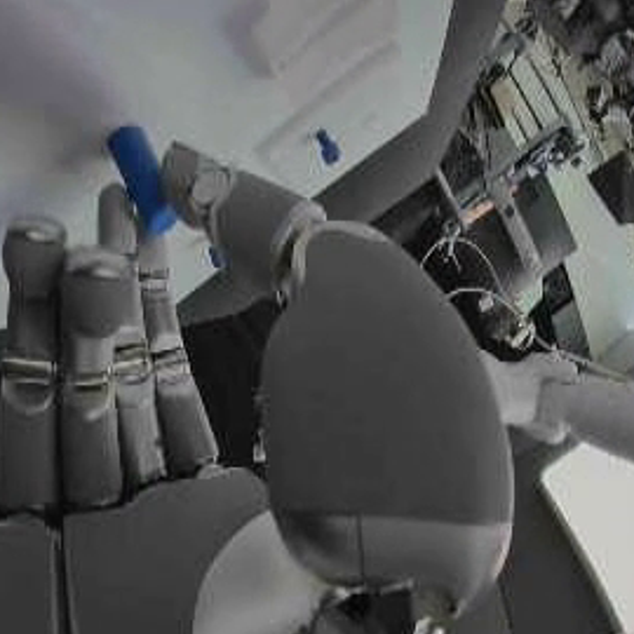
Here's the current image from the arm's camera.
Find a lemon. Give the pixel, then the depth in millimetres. No lemon in view, so I can't say.
Distance of the spot at (297, 104) relative to the spot at (240, 3) (millimetres)? Tell me briefly. 84 millimeters
Which is closer to the camera if you compare the short blue cylinder located at (139, 172) and the spot at (351, 111)? Tell me briefly. the short blue cylinder located at (139, 172)
